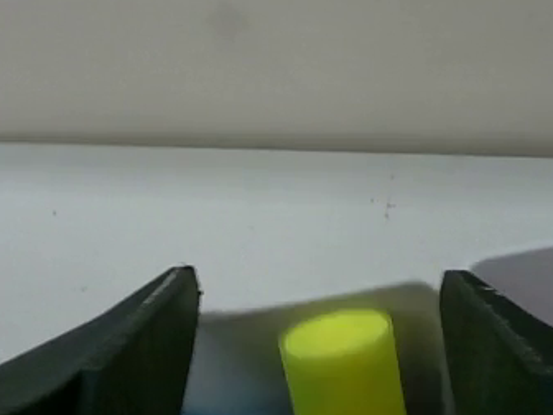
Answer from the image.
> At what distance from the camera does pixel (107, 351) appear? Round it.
Approx. 10 centimetres.
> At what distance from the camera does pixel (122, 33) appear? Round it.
Approx. 35 centimetres.
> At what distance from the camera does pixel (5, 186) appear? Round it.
Approx. 41 centimetres.
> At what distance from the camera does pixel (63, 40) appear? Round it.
Approx. 37 centimetres.
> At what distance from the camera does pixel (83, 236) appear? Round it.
Approx. 37 centimetres.
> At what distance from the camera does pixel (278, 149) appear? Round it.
Approx. 40 centimetres.
